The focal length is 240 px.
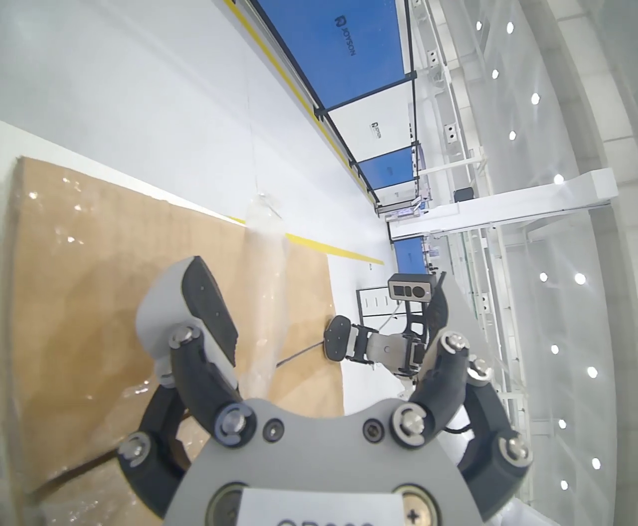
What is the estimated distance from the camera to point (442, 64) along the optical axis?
15.387 feet

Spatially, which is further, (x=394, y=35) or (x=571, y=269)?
(x=571, y=269)

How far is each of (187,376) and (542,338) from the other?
24.605ft

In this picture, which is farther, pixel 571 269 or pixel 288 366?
pixel 571 269

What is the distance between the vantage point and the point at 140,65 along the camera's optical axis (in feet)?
2.81

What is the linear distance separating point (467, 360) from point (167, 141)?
3.987 ft

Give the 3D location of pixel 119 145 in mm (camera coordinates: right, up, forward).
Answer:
(-688, 399, 762)

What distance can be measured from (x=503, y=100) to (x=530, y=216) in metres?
2.63

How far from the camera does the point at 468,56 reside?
4996 millimetres

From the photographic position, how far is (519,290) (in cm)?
563.1

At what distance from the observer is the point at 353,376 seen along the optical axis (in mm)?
2583

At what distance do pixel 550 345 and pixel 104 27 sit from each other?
25.452ft

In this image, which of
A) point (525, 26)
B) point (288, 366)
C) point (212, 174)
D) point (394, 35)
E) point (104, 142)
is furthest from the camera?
point (525, 26)

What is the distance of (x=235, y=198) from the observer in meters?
1.27

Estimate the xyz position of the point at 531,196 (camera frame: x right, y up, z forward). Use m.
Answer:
(4.265, 1.391, 4.669)

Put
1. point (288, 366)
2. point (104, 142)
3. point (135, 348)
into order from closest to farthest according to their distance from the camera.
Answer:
point (135, 348), point (288, 366), point (104, 142)

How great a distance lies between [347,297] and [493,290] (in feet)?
17.48

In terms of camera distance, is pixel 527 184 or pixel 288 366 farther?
pixel 527 184

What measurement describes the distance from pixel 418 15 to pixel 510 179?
3.92 m

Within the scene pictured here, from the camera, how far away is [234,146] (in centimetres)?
132.9

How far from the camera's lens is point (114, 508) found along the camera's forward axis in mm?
91

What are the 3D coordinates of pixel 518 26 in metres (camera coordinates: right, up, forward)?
(3.671, 4.468, 3.871)

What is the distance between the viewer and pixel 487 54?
4869 mm
